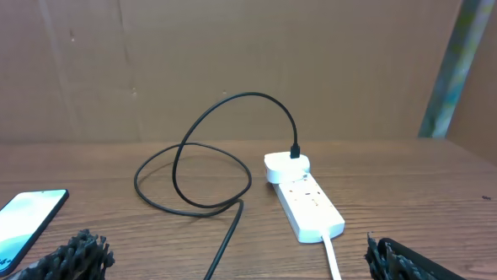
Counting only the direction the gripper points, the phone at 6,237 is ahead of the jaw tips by 0.19 m.
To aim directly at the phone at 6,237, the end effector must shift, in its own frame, down.
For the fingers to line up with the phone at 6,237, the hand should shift 0.29 m left.
